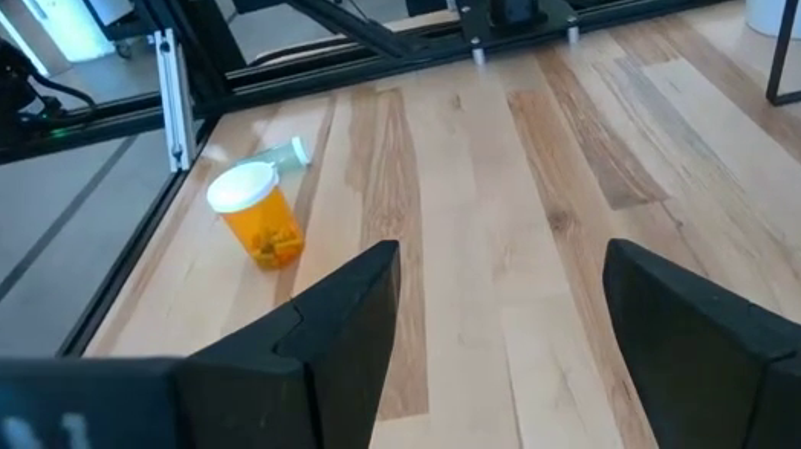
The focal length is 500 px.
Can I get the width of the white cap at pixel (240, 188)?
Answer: About 46 mm across.
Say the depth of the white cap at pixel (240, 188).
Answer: Around 324 mm.
